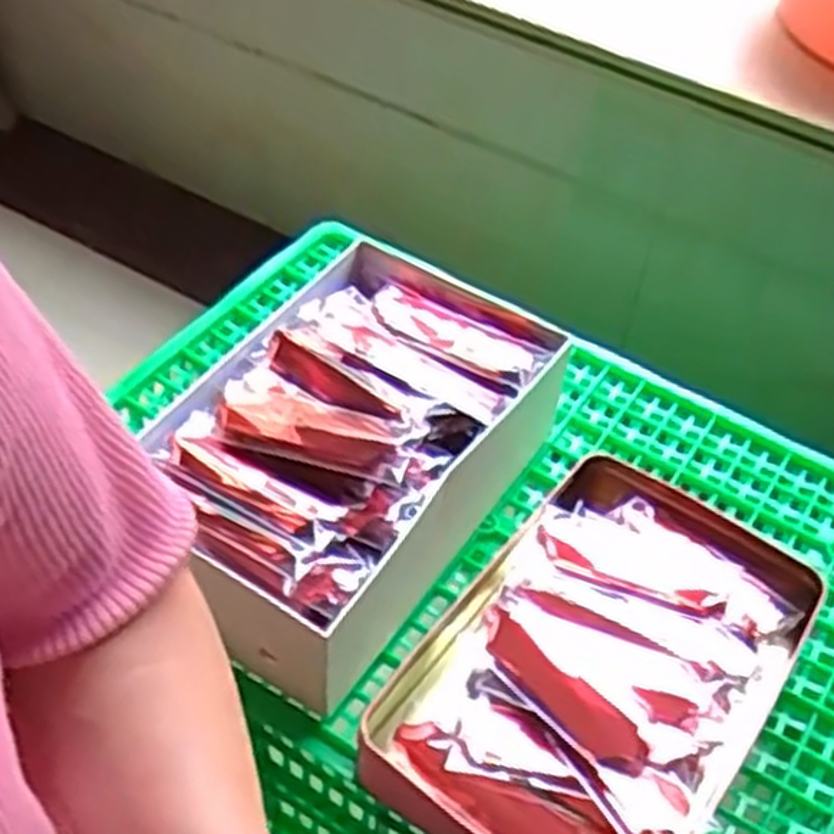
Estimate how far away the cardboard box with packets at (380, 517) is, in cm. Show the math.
Endpoints: (507, 305), (233, 662)
True size ≈ 33.7 cm
Apparent size = √((507 - 233)² + (662 - 305)²) = 450 px
Focal length ≈ 1030 px
Distance = focal length × true size / apparent size = 1030 × 33.7 / 450 = 77.1 cm
